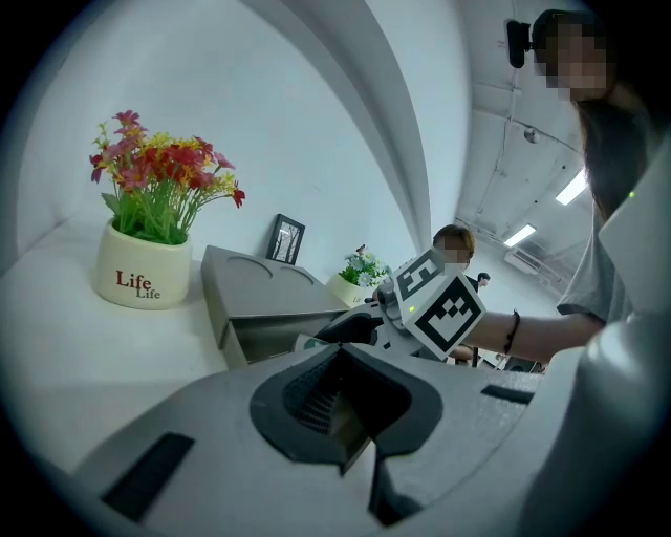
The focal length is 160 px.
What's the depth to the container at pixel (257, 326)? Round it. Tell me briefly.
Close to 0.17 metres.
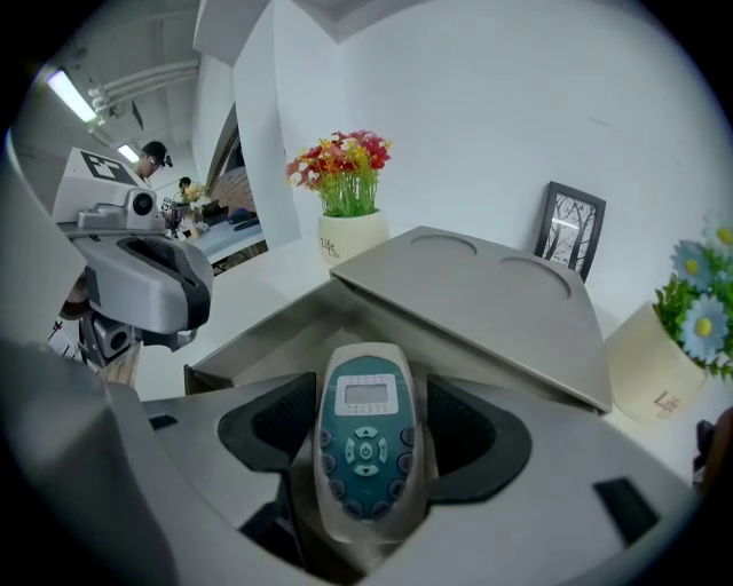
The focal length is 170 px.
What's the depth to the teal-faced remote control at pixel (364, 441)? Round it. Tell me briefly.
Close to 0.07 metres.
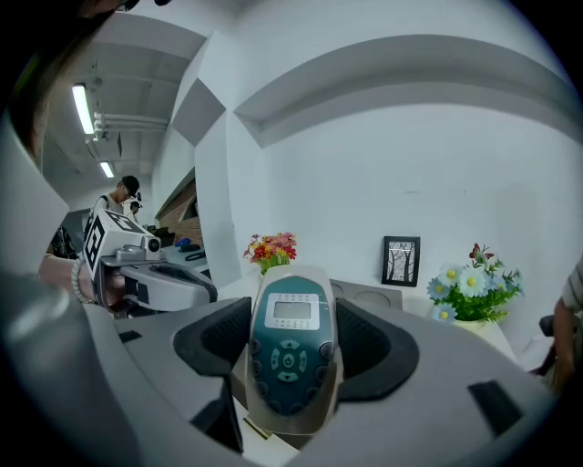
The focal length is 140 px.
What's the depth to the remote control at pixel (289, 355)? Round it. Tell me briefly.
Close to 0.06 metres.
